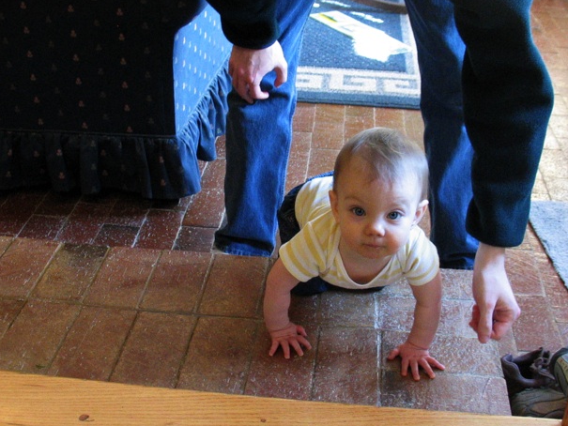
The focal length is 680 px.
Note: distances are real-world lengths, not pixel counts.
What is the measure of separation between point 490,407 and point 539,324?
57 cm

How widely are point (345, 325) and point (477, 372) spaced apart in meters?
0.24

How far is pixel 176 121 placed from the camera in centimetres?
196

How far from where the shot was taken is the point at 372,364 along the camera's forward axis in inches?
44.6

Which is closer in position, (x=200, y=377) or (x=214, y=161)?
(x=200, y=377)

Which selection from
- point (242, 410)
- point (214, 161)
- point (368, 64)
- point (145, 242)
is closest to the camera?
point (242, 410)

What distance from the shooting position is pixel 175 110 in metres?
1.93

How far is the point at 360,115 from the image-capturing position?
8.56 feet

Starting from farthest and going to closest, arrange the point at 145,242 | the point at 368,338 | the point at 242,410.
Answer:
the point at 145,242 > the point at 368,338 > the point at 242,410

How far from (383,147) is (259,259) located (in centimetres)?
44

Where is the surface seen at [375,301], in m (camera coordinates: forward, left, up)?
(1.27, -0.17, -0.17)

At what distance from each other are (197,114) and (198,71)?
132 millimetres

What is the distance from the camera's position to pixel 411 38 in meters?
3.29

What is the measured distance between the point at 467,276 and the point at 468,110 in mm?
443

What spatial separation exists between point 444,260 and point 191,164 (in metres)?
0.82

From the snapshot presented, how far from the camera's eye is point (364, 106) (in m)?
2.67

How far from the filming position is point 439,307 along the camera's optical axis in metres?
1.11

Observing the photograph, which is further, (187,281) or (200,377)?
(187,281)

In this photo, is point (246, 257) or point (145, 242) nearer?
point (246, 257)

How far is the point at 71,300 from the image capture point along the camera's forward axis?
49.6 inches

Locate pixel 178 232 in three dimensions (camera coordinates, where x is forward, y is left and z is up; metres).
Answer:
(1.98, 0.31, -0.06)

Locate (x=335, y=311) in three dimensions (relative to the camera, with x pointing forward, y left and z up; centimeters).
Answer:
(125, -9, -18)

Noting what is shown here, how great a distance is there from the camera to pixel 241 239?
1592 mm
